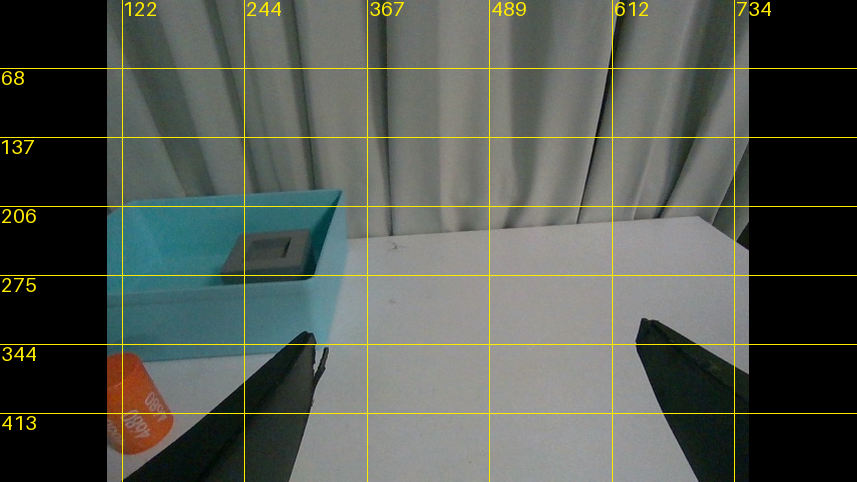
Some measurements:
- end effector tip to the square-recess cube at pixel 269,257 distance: 42 cm.
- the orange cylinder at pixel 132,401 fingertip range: 36 cm.
